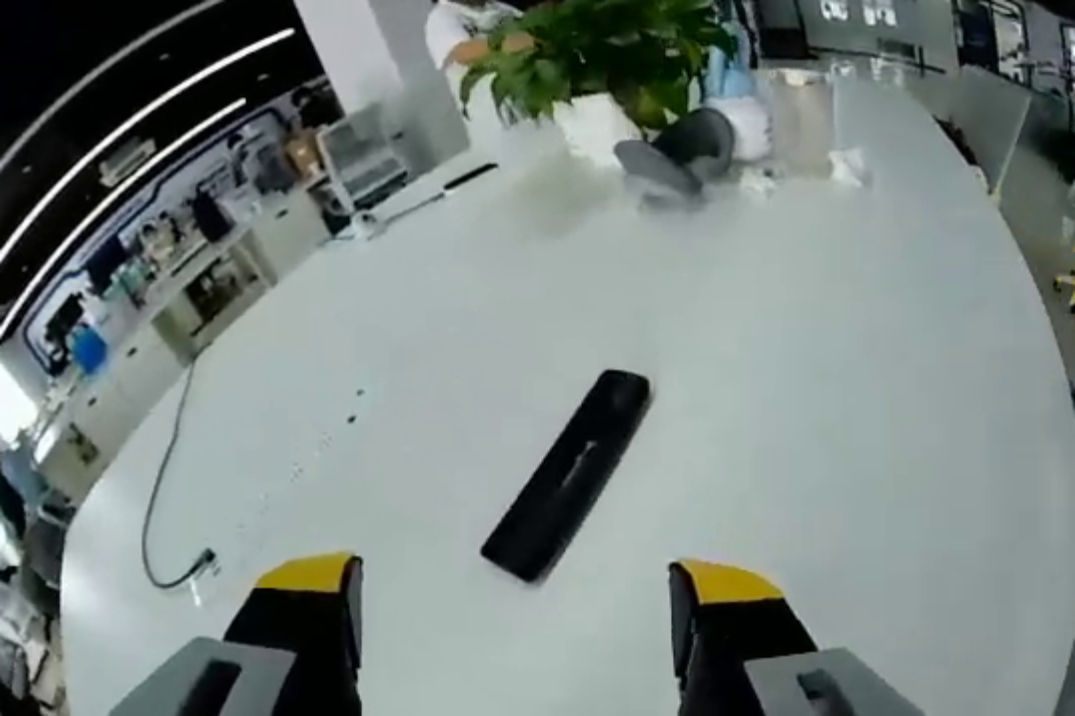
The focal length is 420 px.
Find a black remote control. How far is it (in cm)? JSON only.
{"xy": [566, 473], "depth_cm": 24.3}
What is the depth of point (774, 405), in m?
0.23
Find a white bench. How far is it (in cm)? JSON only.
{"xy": [822, 379], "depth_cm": 23.1}
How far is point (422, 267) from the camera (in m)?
0.55
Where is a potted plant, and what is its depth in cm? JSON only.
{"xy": [602, 37], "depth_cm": 40.4}
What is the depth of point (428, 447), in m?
0.31
